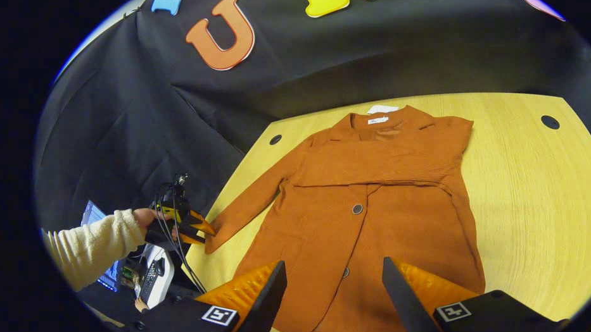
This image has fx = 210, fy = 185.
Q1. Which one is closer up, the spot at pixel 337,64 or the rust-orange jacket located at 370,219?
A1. the rust-orange jacket located at 370,219

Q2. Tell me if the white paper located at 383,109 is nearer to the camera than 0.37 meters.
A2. no

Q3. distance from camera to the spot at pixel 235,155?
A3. 1.014 meters

